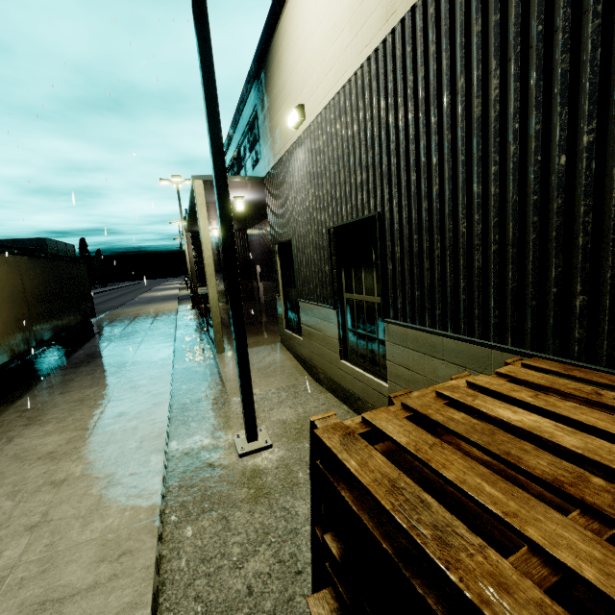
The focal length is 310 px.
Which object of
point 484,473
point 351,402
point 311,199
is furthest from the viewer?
point 311,199

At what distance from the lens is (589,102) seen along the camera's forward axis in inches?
79.4

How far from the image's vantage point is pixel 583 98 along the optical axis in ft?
6.70

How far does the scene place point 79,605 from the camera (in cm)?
250

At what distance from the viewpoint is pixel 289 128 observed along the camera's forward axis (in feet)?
22.0

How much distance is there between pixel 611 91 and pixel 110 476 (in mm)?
6186

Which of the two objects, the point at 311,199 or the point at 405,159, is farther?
the point at 311,199

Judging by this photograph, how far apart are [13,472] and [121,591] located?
318 centimetres

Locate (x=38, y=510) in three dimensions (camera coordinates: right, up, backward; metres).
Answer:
(-3.15, -2.38, -3.60)

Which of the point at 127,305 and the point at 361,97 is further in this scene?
the point at 127,305

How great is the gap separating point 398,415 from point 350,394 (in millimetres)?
4154

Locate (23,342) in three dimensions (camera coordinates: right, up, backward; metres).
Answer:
(-7.30, -0.90, -7.90)

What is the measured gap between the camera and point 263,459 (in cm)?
455

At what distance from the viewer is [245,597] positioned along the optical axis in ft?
8.79

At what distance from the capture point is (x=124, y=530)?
3.21 meters

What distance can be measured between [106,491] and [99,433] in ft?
5.92

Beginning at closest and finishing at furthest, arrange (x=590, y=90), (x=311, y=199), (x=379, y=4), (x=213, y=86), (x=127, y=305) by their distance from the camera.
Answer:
(x=590, y=90), (x=379, y=4), (x=213, y=86), (x=311, y=199), (x=127, y=305)

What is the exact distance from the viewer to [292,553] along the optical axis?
9.97 ft

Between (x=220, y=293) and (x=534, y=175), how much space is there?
2293 centimetres

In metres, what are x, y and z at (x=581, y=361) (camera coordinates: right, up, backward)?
(2.01, -0.40, -2.25)

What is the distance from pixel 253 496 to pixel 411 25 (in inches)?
224

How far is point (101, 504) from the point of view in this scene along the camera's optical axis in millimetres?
3621

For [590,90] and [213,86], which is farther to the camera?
[213,86]
